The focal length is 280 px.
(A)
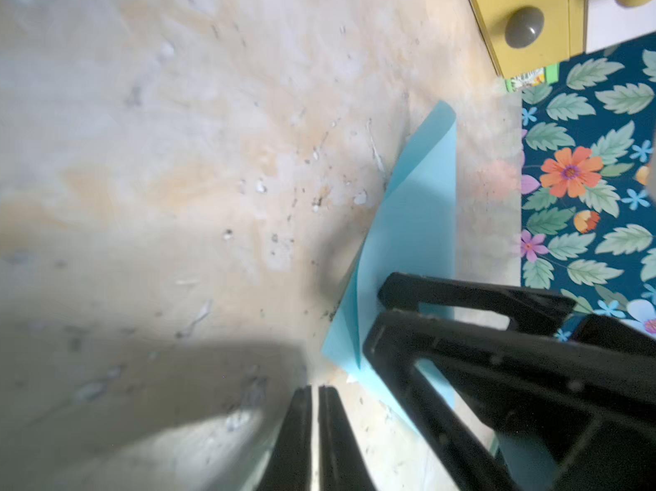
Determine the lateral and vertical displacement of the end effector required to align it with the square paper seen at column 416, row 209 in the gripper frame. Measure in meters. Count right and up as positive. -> [+0.050, +0.038]
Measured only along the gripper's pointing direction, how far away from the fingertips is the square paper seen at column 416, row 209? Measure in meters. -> 0.073
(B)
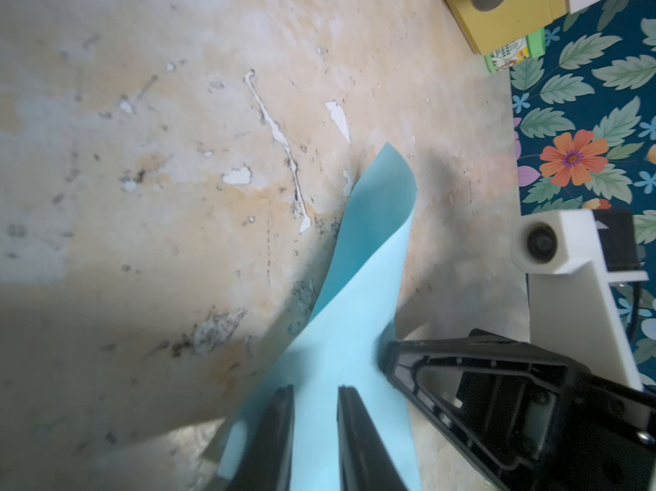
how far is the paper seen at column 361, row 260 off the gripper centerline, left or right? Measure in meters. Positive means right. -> +0.018
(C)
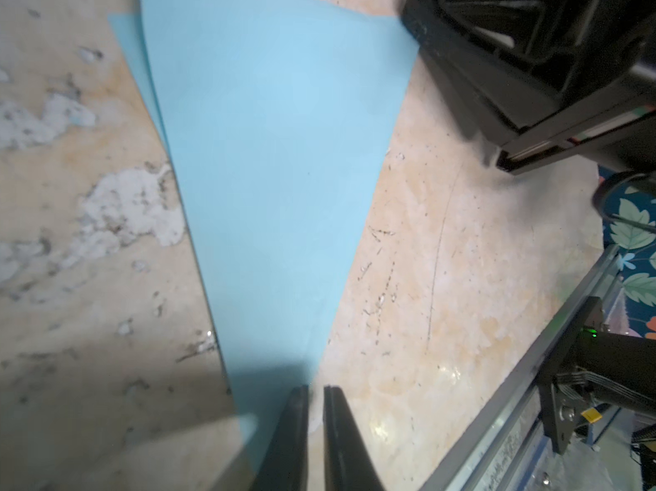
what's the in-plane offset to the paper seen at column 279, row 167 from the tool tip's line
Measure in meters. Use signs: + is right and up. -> [-0.014, +0.067]
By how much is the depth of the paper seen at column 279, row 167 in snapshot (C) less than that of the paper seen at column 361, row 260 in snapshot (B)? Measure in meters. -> 0.022
